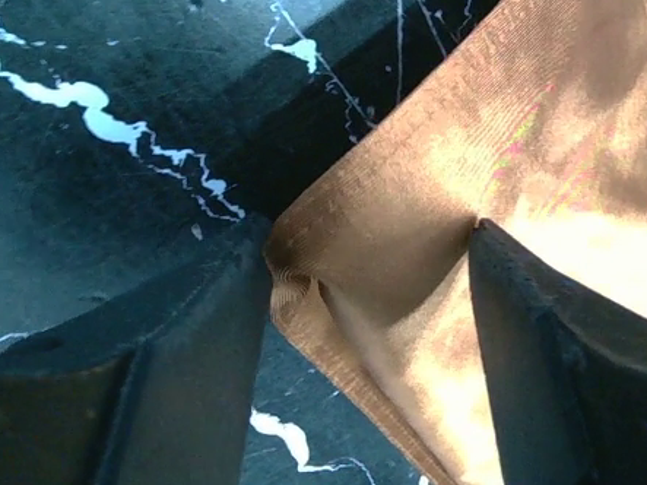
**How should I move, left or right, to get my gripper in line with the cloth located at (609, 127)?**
Right.

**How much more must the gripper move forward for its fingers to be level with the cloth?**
4.7 centimeters.

